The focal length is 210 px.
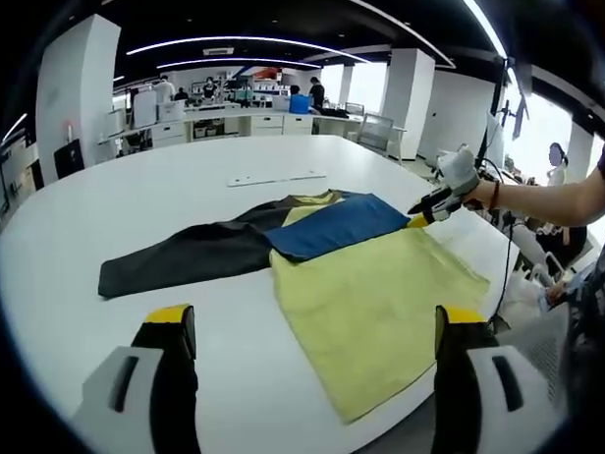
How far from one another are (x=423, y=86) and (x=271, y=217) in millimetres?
4785

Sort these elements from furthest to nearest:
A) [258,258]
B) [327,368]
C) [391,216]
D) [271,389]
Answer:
[391,216] → [258,258] → [327,368] → [271,389]

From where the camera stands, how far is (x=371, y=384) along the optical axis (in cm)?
16.9

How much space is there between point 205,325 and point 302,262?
0.171 metres

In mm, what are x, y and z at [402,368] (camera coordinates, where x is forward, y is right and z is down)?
(181, 114, 169)

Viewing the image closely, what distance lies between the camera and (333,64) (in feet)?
17.257

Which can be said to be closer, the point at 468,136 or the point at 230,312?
the point at 230,312

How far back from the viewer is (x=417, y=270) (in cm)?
31.7

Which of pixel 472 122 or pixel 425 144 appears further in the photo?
pixel 425 144

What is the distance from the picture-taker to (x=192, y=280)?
0.870 ft

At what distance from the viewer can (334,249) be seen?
1.140 ft

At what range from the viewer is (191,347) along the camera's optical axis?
0.079 metres

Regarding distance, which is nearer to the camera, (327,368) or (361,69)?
(327,368)

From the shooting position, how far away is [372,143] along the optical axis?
2.661m

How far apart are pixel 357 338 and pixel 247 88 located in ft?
19.930

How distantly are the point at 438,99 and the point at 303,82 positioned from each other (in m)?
4.253

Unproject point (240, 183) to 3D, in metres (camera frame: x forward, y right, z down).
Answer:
(0.535, -0.169, -0.117)

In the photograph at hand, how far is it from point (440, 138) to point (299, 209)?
5.062 metres

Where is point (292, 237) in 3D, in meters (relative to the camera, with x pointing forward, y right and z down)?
(0.360, -0.018, 0.018)

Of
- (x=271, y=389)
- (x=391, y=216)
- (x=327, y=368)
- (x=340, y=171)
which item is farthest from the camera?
(x=340, y=171)

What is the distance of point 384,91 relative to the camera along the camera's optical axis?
4.133 m

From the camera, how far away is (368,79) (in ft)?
14.534

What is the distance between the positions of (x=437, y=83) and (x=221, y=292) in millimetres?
5707
